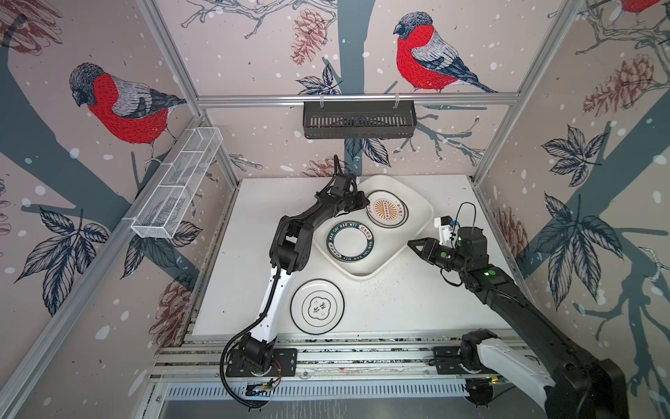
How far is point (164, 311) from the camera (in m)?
0.802
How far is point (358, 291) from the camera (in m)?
0.891
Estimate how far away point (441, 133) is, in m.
1.094
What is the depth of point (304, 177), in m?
1.270
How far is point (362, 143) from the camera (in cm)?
113.5
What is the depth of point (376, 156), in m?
1.190
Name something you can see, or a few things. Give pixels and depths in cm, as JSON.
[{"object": "black rim flower plate front", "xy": [317, 307], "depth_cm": 84.9}]
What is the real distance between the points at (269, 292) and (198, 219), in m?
0.533
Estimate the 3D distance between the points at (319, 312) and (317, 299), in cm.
4.5
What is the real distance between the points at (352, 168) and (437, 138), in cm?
40.4
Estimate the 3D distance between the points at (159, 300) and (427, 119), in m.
1.139
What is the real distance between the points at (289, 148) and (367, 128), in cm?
36.2
